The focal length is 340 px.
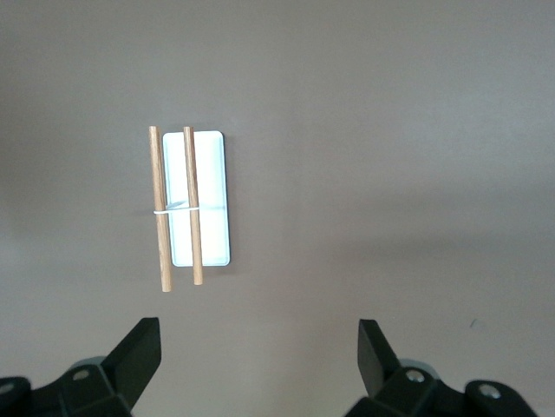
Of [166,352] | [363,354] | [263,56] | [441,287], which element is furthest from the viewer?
[166,352]

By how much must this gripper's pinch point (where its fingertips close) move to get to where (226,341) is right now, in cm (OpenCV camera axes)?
(-9.1, 18.4, 47.5)

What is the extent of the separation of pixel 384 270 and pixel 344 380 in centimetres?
22.7

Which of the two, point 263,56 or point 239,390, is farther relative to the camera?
point 239,390

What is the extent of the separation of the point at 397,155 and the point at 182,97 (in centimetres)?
38.6

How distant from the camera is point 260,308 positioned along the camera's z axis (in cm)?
62.7

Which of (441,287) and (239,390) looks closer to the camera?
(441,287)

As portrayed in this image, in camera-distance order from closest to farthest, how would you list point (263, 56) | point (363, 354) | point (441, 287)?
point (363, 354)
point (263, 56)
point (441, 287)

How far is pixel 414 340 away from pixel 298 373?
22.6cm

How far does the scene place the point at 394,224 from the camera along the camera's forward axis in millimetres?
596

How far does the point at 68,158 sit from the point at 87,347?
1.196ft

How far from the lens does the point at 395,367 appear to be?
0.374 feet

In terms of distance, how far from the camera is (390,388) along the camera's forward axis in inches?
3.96

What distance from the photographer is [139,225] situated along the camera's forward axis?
2.022ft

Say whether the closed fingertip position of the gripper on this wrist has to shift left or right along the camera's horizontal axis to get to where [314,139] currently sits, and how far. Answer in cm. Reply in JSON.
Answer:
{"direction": "right", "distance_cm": 6.9}

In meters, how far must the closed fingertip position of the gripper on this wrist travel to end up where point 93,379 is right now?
0.077

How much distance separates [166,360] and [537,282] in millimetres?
705

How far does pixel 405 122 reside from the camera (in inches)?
22.51

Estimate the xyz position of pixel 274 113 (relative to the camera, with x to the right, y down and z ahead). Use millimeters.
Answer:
(-10, -170, 579)

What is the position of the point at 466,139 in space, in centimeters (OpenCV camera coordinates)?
(32.0, -12.4, 57.1)

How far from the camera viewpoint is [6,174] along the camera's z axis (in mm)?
613

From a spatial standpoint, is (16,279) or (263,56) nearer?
(263,56)

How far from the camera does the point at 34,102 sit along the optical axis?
0.594 meters

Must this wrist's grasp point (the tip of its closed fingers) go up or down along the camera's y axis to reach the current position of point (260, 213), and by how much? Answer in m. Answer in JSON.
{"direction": "up", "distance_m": 0.060}

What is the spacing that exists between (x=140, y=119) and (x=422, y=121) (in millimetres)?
489

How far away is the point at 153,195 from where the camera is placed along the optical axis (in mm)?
608

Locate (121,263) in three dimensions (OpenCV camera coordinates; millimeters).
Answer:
(-297, 96, 628)
